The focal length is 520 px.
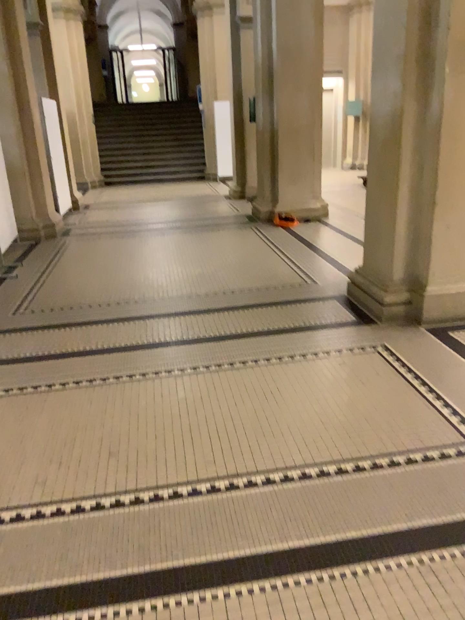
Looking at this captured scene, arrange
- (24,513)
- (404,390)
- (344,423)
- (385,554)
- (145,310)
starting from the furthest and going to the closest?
1. (145,310)
2. (404,390)
3. (344,423)
4. (24,513)
5. (385,554)

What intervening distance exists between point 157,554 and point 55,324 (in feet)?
8.76

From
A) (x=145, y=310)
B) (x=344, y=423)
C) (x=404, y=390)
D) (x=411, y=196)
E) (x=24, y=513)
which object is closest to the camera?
(x=24, y=513)

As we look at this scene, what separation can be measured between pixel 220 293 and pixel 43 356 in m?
1.72

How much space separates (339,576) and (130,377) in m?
1.82

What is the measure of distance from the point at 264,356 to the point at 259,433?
0.91 m

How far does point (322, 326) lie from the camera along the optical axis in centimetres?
385

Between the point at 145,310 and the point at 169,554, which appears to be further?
the point at 145,310

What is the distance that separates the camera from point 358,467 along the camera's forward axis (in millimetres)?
2271

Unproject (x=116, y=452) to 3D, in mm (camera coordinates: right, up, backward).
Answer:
(-549, -713, -2461)

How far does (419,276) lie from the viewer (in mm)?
3686

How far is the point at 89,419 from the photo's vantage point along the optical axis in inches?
109

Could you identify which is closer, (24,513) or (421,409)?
(24,513)

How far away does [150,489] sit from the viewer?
7.21 ft

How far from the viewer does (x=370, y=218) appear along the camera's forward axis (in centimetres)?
391

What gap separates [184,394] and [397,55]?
254 centimetres

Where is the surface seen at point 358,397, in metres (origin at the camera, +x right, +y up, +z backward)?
(0.70, -0.52, -2.84)

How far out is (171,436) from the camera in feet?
8.44

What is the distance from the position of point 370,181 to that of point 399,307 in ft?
3.13

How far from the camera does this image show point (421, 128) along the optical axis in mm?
3396

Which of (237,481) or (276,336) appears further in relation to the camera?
(276,336)

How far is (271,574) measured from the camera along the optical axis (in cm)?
178

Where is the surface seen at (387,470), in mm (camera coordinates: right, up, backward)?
(681, -728, -2256)
